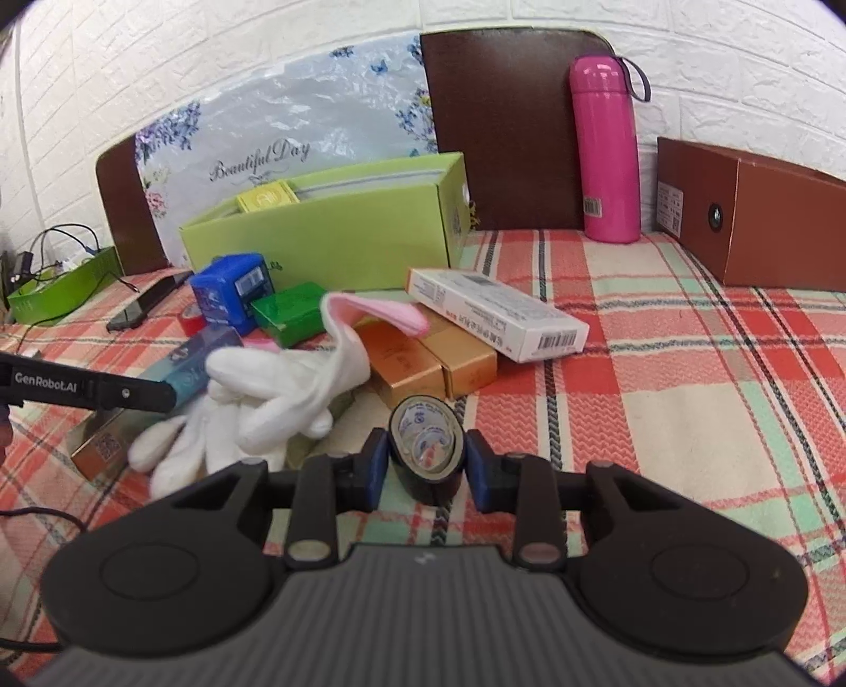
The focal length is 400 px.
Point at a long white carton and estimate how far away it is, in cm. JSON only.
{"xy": [497, 312], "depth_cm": 21.7}
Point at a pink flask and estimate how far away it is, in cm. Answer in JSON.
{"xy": [606, 154], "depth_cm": 32.6}
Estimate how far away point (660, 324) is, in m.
0.244
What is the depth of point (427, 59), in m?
0.355
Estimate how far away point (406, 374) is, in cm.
21.0
